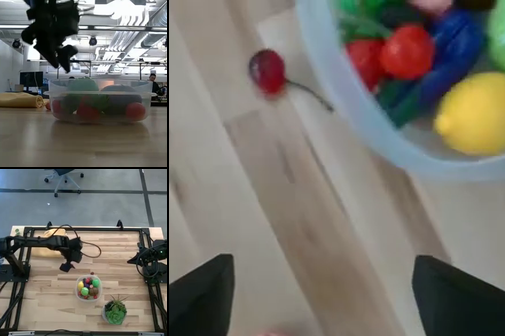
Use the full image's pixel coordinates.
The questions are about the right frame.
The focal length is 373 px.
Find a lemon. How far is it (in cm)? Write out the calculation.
Location: (483, 112)
Opposite edges: (469, 155), (502, 73)
Size in pixels = sqrt((502 - 469)^2 + (155 - 73)^2) = 88 px
True size ≈ 4.4 cm
Depth = focal length * true size / size in pixels = 373 * 4.4 / 88 = 18.7 cm
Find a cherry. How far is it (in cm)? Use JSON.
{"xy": [268, 70], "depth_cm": 21.1}
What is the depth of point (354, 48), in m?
0.190
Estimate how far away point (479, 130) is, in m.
0.183
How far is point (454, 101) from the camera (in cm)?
18.6
